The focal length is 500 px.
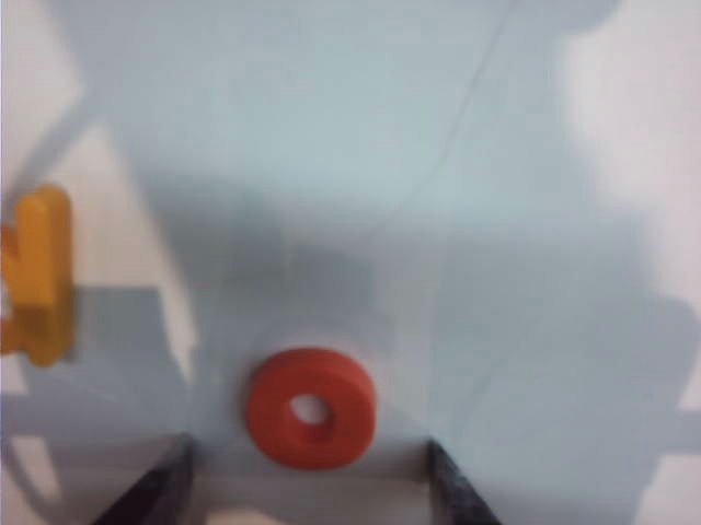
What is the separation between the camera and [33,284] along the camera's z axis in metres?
0.080

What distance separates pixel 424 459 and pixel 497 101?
0.067 meters

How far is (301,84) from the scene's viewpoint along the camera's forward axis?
0.069 m

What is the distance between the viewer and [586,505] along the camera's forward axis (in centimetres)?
10.2

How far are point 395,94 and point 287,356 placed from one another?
46 millimetres

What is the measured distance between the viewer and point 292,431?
9.2 centimetres

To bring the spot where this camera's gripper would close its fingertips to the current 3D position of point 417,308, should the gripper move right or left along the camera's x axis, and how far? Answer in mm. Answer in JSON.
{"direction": "right", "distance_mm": 19}

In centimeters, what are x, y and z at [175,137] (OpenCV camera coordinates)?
(-2.6, -1.8, 7.2)

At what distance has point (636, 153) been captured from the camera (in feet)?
0.234

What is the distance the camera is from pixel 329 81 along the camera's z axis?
2.70 inches

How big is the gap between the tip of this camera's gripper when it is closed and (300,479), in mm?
8

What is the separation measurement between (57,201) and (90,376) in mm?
32

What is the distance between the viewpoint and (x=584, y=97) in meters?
0.068

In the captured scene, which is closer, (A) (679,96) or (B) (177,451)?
(A) (679,96)

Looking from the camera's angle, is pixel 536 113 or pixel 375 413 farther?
pixel 375 413

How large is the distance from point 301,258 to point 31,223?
0.134 ft

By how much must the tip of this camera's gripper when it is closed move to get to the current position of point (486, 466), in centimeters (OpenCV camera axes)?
(3.4, 0.3, 0.2)

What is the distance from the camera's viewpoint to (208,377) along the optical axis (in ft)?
0.291

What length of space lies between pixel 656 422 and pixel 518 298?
0.039 m

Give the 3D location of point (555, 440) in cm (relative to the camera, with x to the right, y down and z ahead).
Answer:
(3.8, 3.4, 9.4)

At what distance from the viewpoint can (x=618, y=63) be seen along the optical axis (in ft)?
0.219

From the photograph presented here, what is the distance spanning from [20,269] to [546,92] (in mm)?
83

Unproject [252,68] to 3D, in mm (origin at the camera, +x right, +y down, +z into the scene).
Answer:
(-14, -26, 68)

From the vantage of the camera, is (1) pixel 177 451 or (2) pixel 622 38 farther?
(1) pixel 177 451
